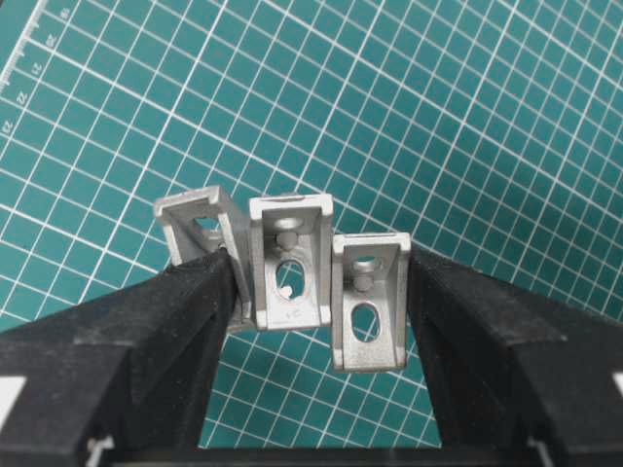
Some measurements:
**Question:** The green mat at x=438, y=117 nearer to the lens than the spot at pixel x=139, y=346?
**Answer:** no

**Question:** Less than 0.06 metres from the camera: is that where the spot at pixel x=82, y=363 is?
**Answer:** no

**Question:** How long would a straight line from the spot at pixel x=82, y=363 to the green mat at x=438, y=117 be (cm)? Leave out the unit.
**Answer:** 19.0

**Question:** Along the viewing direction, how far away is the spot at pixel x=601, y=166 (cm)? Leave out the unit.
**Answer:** 26.9

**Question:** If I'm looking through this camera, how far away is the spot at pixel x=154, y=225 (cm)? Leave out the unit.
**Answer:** 21.3

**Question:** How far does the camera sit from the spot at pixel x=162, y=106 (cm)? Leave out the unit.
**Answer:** 21.0

